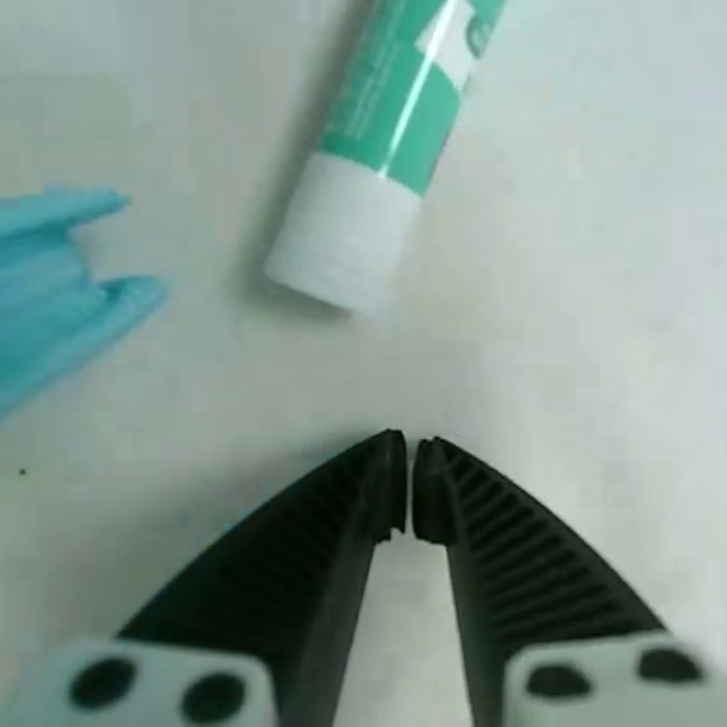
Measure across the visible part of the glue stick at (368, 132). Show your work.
Physical size ≈ 2.3 cm
Edges: (328, 116), (436, 160)
Size in pixels = √((436 - 328)² + (160 - 116)²) = 117 px
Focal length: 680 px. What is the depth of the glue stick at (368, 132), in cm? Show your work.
Distance = focal length · physical size / size in pixels = 680 · 2.3 / 117 = 13.4 cm
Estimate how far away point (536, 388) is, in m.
0.140
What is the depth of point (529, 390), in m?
0.140
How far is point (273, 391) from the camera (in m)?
0.141
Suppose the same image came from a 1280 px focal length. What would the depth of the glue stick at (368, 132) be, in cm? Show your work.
Distance = focal length · physical size / size in pixels = 1280 · 2.3 / 117 = 25.2 cm
